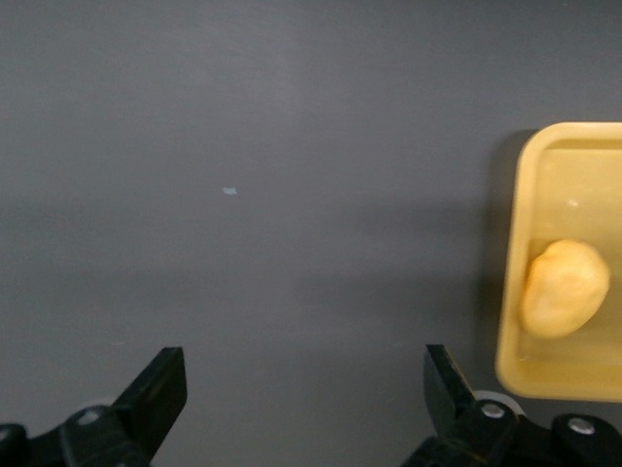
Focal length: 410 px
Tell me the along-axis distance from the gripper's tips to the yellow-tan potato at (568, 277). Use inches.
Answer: Still 6.9 in.
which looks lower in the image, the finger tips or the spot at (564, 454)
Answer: The spot at (564, 454) is lower in the image.
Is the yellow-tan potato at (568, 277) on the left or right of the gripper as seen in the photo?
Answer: Right, judging by the image.
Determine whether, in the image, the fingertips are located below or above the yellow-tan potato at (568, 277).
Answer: The fingertips appear below the yellow-tan potato at (568, 277) in the image.
